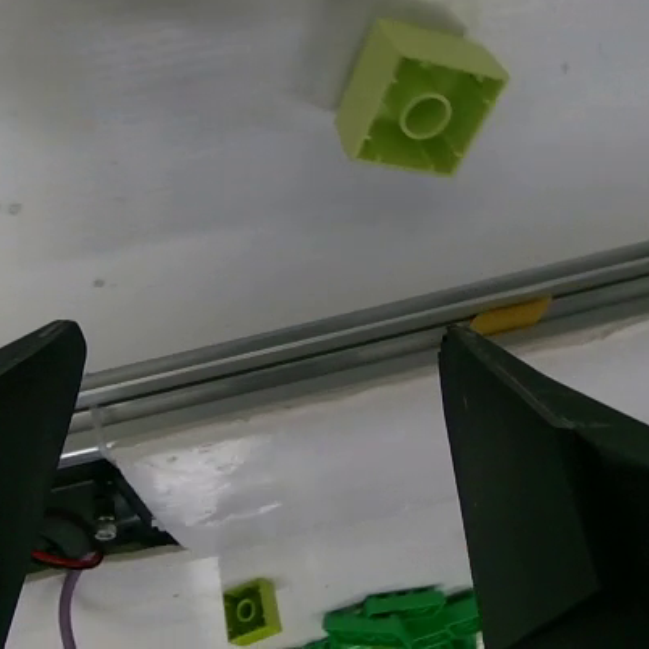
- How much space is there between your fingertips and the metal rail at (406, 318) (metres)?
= 0.118
